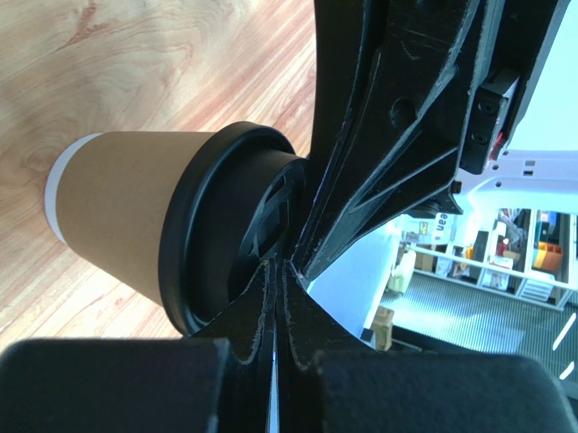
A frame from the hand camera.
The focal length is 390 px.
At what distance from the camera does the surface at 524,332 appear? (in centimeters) 411.8
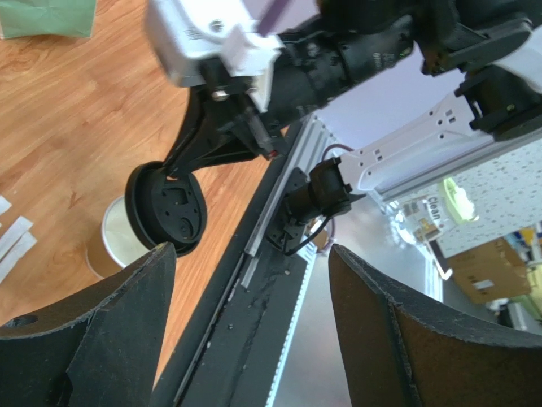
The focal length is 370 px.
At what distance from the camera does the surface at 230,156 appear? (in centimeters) 31.6
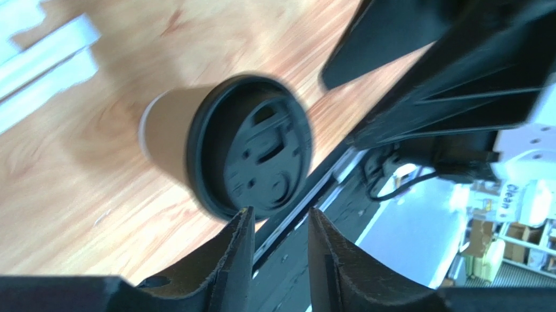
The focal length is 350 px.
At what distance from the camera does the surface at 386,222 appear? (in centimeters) 56.1
